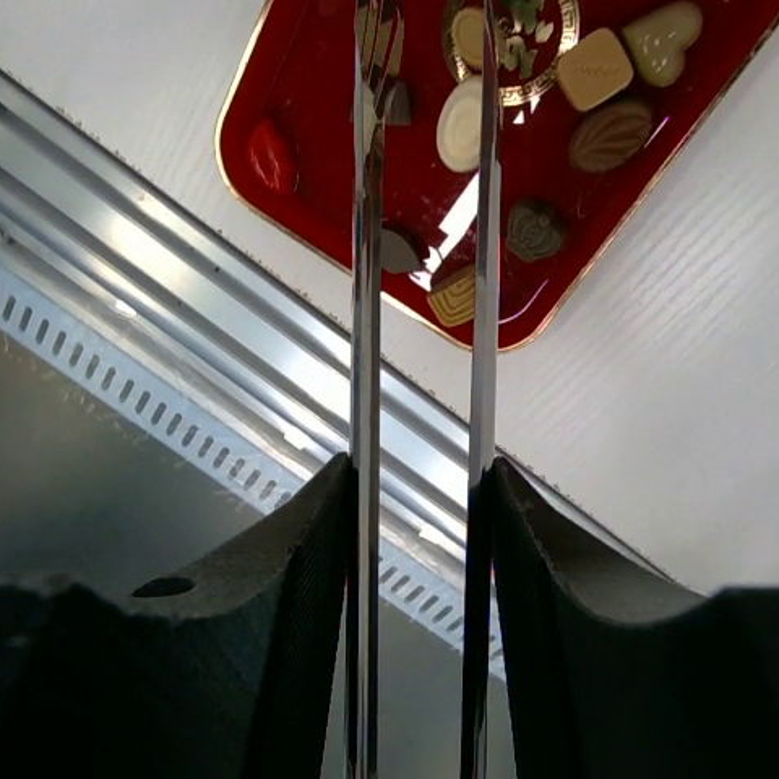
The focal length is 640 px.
**Question:** How far sideways must you move the gripper to be aligned with the chocolate at pixel [612, 133]?
**Answer:** right: 7.2 cm

**Question:** How far do the arm's fingertips sit from the tray at pixel [291, 90]?
**Answer:** 20.2 cm

**Question:** Question for the scene: gripper goes 7 cm ahead in its facing direction — is the chocolate at pixel [612, 133] still beyond it? True or false?
**Answer:** true

